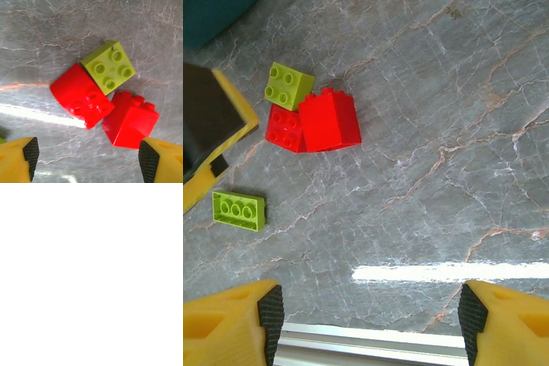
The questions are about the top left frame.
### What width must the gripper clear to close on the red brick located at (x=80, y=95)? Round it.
3 cm

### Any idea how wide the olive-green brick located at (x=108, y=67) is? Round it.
3 cm

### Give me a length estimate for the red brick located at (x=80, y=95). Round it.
5 cm

